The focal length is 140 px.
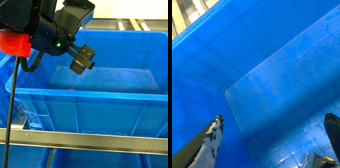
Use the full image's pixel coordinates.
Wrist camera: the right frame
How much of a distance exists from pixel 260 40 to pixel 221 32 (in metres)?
0.078

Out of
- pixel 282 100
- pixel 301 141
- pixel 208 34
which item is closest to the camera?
pixel 208 34

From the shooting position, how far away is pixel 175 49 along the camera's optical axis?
19.4cm

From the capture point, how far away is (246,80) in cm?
31.3

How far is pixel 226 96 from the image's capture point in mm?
319

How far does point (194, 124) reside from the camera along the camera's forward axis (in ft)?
0.644

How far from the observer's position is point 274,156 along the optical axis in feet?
0.808

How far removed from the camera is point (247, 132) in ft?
0.922

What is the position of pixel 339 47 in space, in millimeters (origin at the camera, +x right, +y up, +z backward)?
(162, 71, -264)

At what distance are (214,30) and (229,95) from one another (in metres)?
0.154

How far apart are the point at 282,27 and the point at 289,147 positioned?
21.7cm

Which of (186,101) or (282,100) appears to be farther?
(282,100)

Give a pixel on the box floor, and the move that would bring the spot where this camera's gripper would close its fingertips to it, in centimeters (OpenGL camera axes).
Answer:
[305, 88], offset (8.2, 1.8, -16.7)

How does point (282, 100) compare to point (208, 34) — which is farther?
point (282, 100)

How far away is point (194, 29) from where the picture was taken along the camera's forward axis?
0.187 meters

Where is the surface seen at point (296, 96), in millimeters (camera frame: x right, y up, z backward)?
(77, -24, -268)

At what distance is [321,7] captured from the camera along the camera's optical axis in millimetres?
271

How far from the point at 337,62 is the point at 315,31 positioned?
8.1cm
